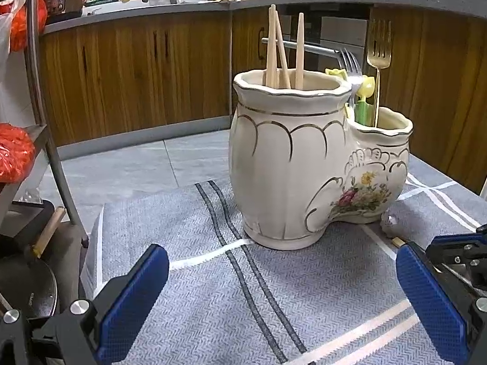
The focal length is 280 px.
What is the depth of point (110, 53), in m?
1.20
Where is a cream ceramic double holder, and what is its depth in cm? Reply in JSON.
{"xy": [307, 167], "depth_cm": 18.3}
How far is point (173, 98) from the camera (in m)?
1.50
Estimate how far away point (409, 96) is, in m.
0.58
